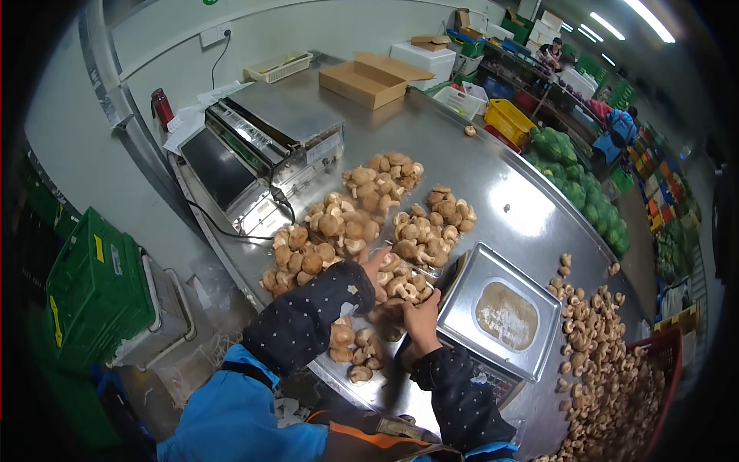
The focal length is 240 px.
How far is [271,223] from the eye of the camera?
66.3 centimetres

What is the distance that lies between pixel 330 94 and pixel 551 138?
6.869ft

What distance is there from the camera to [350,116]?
1.054 m

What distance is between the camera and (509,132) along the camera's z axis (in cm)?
233.7

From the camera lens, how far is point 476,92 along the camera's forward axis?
250.7 cm

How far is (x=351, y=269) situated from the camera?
0.372 m

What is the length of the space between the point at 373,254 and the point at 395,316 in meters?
0.147

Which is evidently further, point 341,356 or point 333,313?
point 341,356

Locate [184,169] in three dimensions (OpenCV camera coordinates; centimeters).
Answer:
(-73.7, -22.5, 69.8)

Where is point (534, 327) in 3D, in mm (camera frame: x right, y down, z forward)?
(408, 255, 451)

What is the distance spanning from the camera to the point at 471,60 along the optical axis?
241.1 centimetres

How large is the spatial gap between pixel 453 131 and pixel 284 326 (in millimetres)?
1044

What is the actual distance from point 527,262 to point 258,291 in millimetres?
827

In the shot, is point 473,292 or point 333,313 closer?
point 333,313

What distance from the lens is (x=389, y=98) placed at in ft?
3.168

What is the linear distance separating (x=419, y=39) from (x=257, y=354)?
2.594 meters

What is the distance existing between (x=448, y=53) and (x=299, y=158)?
2357mm

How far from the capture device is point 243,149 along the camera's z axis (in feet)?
1.997

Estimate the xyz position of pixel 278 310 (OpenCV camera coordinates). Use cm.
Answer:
(-13.1, 11.9, 30.1)

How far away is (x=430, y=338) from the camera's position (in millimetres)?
355
